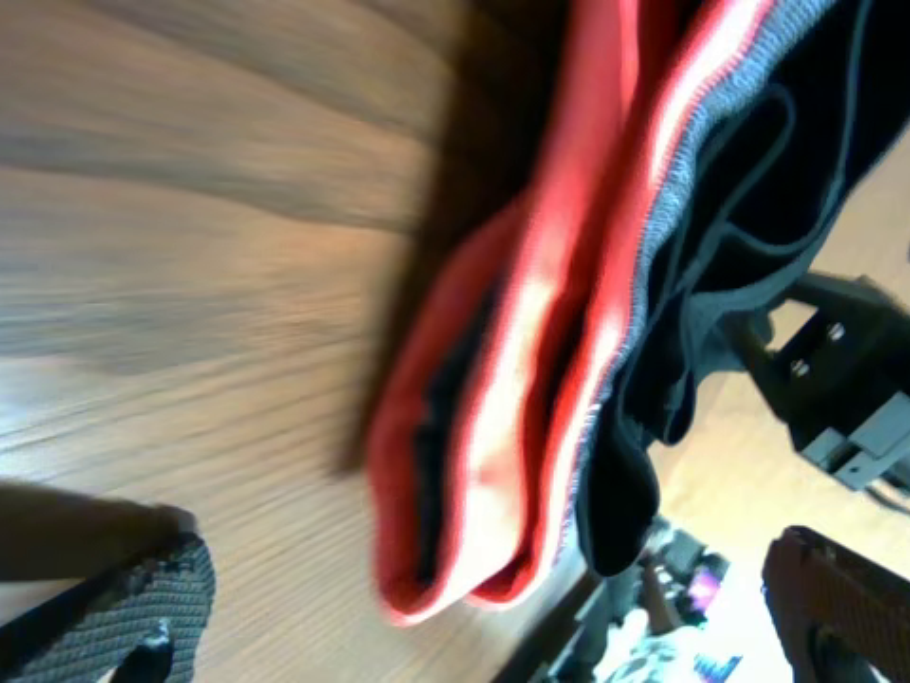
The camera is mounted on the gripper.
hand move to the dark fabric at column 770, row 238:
right by 65 mm; up by 33 mm; forward by 63 mm
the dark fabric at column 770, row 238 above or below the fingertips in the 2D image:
above
